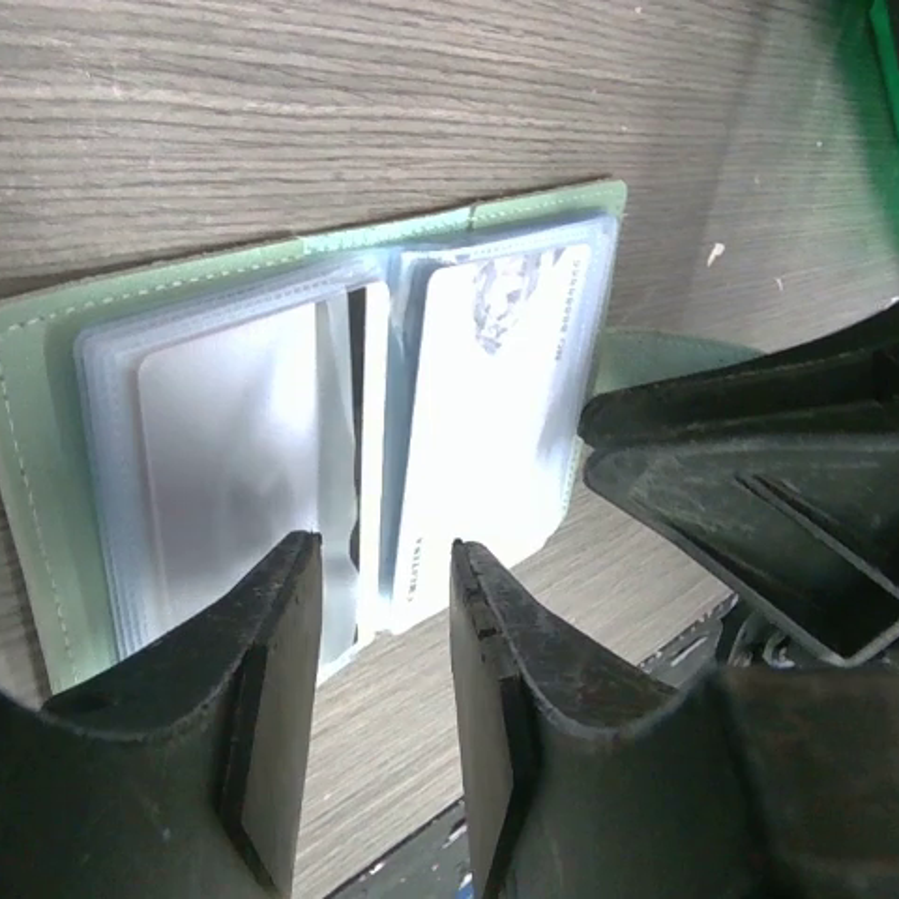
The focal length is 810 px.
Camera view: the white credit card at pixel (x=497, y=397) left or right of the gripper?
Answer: right
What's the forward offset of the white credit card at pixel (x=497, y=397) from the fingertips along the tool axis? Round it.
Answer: 0.05 meters
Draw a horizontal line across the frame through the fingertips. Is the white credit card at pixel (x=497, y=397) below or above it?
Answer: above
